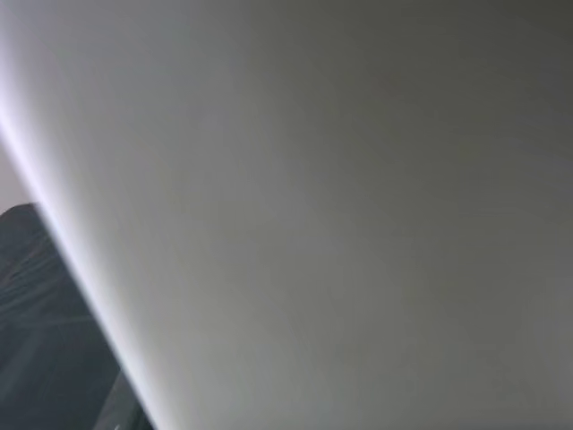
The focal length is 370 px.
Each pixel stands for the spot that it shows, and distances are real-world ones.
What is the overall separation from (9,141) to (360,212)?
0.143 m

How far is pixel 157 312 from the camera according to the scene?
0.184 metres

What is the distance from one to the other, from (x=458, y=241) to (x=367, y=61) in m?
0.086

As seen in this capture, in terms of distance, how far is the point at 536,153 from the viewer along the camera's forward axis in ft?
0.453

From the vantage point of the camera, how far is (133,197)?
0.539ft

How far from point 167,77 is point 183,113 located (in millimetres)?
14

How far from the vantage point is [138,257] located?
0.174m

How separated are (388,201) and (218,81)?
8.4cm

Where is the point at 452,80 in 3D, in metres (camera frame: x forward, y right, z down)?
(0.132, 0.060, -0.049)

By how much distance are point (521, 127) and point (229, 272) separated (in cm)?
13.6

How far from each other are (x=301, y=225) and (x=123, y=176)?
0.082 meters

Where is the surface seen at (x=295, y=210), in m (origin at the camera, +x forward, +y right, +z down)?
(0.157, 0.002, -0.002)

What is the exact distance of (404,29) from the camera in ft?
0.413

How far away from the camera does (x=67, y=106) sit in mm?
152

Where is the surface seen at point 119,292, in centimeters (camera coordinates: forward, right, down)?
(17.7, -8.4, 3.9)

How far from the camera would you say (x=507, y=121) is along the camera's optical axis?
0.135 meters

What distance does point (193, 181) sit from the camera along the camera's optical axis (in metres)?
0.157

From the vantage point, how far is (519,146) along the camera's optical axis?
13.9 cm
